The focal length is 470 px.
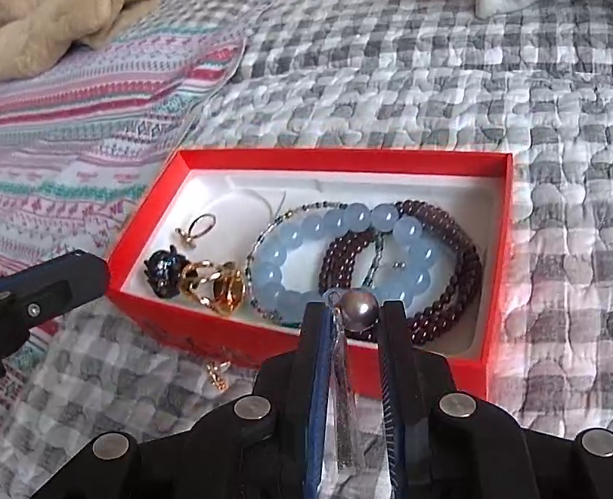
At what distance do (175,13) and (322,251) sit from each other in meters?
0.672

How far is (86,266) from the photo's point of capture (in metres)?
0.172

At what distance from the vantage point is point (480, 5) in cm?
35.7

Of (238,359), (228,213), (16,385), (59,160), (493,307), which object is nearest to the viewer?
(493,307)

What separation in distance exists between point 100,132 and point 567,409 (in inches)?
23.47

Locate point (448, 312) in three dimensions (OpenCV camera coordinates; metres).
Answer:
(0.050, 0.023, 0.159)

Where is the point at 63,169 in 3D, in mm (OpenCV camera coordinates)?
(-301, -88, 508)

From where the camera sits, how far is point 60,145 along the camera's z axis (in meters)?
0.588

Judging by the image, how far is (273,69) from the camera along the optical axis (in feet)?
1.447

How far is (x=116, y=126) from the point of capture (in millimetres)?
553

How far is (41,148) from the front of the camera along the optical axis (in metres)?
0.614

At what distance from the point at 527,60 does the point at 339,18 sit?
21.1cm

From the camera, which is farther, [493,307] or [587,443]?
[493,307]

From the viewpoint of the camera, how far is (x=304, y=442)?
2.97 inches

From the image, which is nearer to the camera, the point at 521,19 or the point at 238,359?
the point at 238,359

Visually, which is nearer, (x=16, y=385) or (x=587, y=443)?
(x=587, y=443)

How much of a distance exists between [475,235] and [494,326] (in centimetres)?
5.0

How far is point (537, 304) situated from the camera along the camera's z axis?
0.190m

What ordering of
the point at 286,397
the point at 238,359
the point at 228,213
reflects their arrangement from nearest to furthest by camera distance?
the point at 286,397
the point at 238,359
the point at 228,213

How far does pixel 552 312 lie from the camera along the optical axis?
0.185 metres

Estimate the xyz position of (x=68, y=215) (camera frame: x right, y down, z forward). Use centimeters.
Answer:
(-25.5, -3.0, 44.8)

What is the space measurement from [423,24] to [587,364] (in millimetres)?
339

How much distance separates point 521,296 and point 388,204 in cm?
7.6
